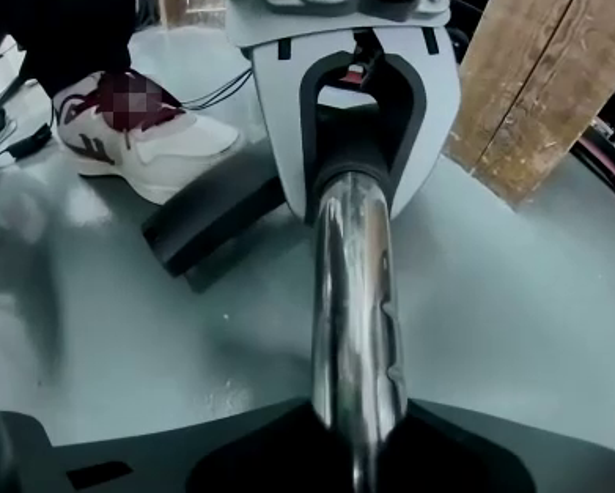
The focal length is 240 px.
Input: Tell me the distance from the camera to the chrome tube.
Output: 0.094 m
